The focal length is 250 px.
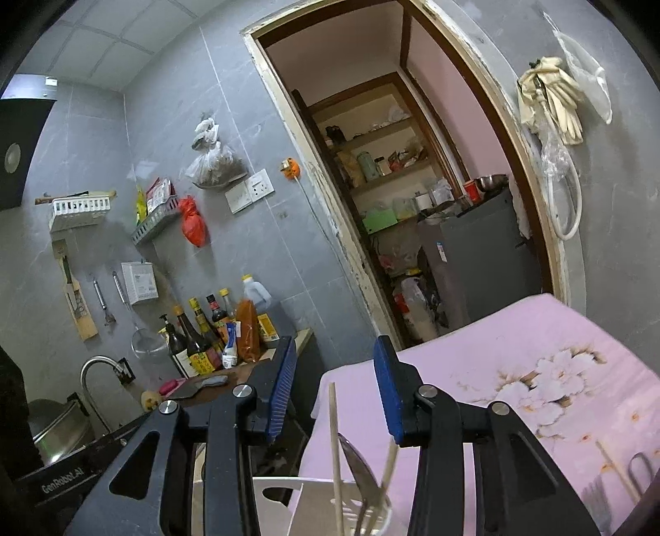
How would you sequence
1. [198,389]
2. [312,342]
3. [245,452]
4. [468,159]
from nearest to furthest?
1. [245,452]
2. [198,389]
3. [312,342]
4. [468,159]

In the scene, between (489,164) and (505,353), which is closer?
(505,353)

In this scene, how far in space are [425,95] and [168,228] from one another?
1.897 metres

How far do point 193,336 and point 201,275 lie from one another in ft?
0.828

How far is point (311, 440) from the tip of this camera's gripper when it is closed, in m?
0.287

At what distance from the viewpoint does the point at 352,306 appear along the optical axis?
0.815m

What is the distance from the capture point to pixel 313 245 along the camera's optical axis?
0.790m

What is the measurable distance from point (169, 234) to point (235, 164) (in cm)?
43.4

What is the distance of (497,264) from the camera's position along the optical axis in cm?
102.8

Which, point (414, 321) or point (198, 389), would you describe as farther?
point (414, 321)

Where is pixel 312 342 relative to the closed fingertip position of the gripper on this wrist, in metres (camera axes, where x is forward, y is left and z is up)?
(0.733, 0.066, -0.185)

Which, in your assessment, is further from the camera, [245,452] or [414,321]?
[414,321]

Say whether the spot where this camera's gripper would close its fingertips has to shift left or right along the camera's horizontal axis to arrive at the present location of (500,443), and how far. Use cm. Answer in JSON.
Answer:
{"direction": "right", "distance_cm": 4.5}

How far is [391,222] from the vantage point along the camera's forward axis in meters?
1.843

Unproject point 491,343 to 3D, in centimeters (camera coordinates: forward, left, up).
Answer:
(35.0, -26.6, -10.8)

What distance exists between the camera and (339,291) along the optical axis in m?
0.810

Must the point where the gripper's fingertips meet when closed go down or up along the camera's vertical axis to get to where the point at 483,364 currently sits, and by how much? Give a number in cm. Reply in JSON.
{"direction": "down", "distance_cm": 9.6}

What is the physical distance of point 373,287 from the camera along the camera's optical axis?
800mm

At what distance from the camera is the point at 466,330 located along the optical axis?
1.364ft

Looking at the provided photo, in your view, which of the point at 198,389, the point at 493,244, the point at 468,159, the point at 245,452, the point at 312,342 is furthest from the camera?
the point at 468,159

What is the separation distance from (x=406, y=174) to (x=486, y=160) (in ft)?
2.578

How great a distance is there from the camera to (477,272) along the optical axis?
1054 mm

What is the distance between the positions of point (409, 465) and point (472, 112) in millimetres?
1528

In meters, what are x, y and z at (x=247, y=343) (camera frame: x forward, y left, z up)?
(0.742, 0.263, -0.202)

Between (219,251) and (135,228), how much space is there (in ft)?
1.403

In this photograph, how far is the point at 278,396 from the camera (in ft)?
0.258

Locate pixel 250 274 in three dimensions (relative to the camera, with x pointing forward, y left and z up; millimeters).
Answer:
(844, 279, 13)
